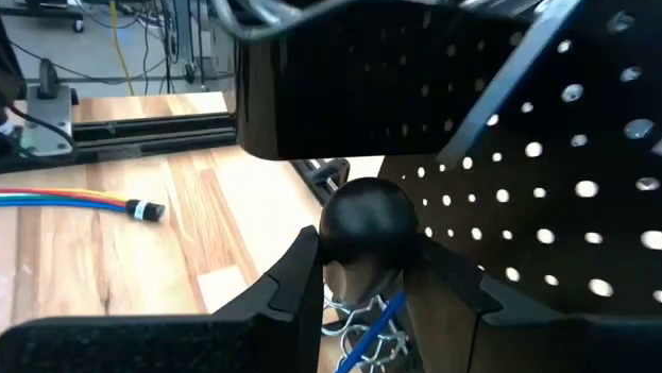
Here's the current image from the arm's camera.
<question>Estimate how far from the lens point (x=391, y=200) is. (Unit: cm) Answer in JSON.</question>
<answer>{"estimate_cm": 9.7}</answer>
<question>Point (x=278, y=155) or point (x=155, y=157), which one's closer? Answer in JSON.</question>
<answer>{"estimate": "point (x=278, y=155)"}</answer>
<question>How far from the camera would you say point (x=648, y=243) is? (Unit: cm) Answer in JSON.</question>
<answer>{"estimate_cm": 10.3}</answer>
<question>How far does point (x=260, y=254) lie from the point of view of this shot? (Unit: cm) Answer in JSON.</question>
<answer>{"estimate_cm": 40.0}</answer>
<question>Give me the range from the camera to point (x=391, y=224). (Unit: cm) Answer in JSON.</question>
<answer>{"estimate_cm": 9.3}</answer>
